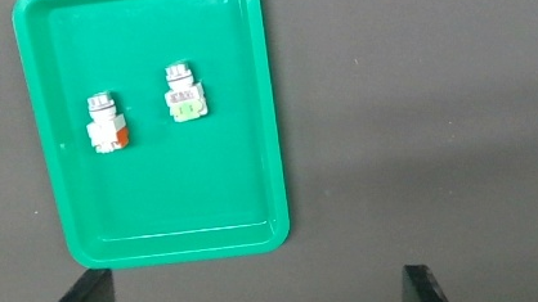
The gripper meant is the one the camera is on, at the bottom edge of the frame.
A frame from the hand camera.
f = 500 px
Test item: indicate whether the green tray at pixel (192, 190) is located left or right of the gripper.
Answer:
left
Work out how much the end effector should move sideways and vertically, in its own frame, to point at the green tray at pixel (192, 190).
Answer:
left: 11.0 cm / down: 7.0 cm
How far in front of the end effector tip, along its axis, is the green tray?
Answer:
~43.0 cm
